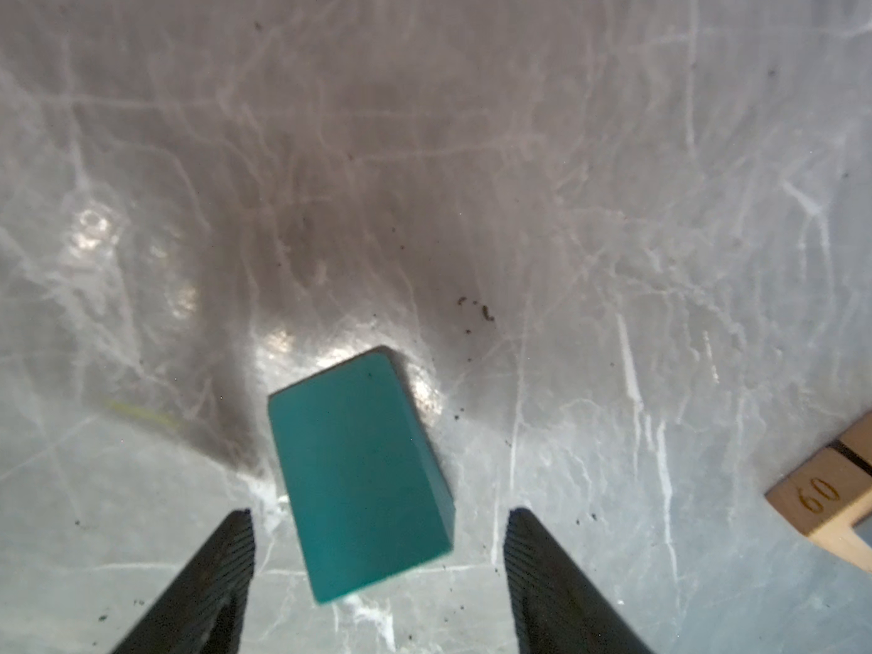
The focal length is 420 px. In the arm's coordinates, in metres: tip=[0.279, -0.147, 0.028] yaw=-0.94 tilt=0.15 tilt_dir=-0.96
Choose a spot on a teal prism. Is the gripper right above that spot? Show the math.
Teal prism: pixel (356, 472)
Spot straight below the gripper: (367, 469)
Gap right in the picture ≈ -0.004 m
Gap up in the picture ≈ 0.020 m
Picture right, in the arm's axes = (cos(yaw), sin(yaw)) = (cos(-0.94), sin(-0.94)) = (0.590, -0.808)
Picture up, in the arm's axes = (-sin(yaw), cos(yaw)) = (0.808, 0.590)
Move = gap right * picture right + gap up * picture up = -0.004 * (0.590, -0.808) + 0.020 * (0.808, 0.590) = (0.014, 0.015) m
Target = tip + move = (0.279, -0.147) + (0.014, 0.015) = (0.293, -0.132) m
Length of the move = sqrt(0.014^2 + 0.015^2) = 0.021 m
Lined up (within 0.02 m)? 0.021 >= 0.02, so no
